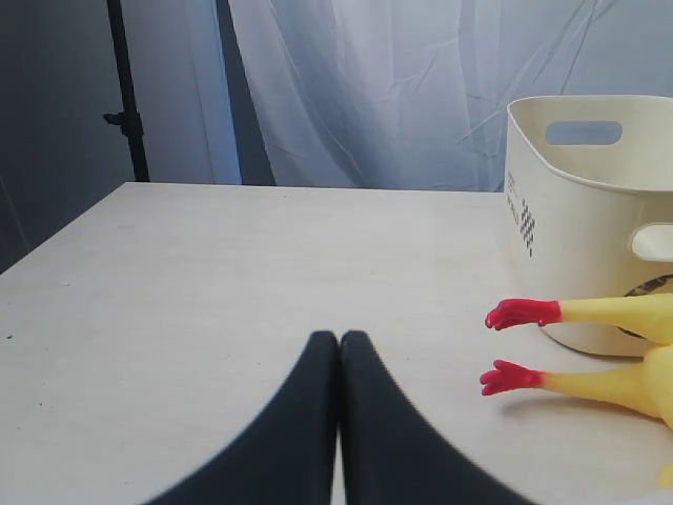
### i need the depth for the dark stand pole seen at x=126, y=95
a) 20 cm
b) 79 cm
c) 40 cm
b

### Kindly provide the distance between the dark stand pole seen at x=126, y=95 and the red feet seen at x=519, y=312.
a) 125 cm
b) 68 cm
b

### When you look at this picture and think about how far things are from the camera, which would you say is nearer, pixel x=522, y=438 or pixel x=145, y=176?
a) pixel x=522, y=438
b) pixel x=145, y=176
a

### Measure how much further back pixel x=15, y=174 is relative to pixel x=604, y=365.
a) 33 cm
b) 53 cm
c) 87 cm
c

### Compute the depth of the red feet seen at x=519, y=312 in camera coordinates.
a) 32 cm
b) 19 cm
a

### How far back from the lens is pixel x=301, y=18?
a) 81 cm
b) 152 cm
a

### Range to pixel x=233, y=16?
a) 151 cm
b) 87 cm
b

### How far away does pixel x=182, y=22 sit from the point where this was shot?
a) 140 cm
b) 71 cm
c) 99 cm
c

